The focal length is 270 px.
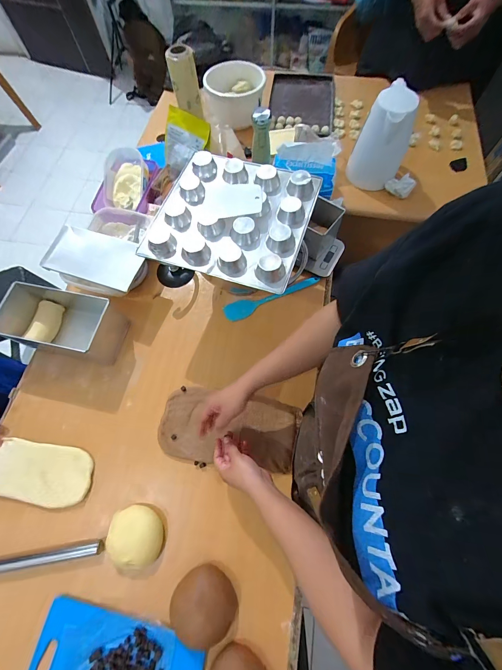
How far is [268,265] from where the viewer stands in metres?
0.48

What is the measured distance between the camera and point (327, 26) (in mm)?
1808

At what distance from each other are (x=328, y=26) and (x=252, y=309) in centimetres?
232.3

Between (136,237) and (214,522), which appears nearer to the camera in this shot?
(214,522)

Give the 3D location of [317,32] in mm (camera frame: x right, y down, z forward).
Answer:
(444, -2031, 1839)

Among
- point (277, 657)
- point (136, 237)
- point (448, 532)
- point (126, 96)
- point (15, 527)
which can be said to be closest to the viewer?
point (448, 532)

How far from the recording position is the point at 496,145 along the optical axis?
144.3 centimetres

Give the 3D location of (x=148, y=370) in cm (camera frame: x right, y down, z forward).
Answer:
(-24.8, 8.6, 66.1)

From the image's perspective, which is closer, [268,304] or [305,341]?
[305,341]

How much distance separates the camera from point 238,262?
0.51 meters

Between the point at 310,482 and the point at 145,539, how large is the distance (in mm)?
347

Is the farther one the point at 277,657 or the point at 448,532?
the point at 277,657

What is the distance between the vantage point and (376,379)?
0.849 ft

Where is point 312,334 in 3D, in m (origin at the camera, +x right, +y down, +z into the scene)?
(0.107, 0.000, 0.478)

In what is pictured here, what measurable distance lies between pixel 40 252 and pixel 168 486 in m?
1.56

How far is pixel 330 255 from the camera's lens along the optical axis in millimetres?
749

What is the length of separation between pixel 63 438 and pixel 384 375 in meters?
0.67

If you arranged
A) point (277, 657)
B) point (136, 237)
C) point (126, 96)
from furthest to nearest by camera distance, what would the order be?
1. point (126, 96)
2. point (136, 237)
3. point (277, 657)

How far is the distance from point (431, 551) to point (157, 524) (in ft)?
1.67

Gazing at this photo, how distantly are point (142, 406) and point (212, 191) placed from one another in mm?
503

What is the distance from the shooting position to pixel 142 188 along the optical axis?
0.79 metres

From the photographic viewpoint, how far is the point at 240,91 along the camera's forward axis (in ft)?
3.14

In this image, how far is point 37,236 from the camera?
1.67m
